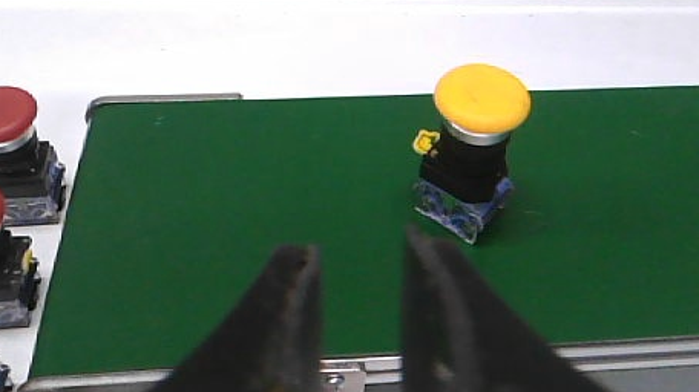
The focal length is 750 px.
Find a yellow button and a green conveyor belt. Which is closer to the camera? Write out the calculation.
Yellow button: at (482, 98), depth ~ 29.8 cm
Green conveyor belt: at (675, 212), depth ~ 35.3 cm
Depths: 29.8 < 35.3
Closer to the camera: yellow button
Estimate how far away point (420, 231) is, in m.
0.336
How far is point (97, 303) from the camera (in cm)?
30.8
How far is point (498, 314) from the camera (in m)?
0.091
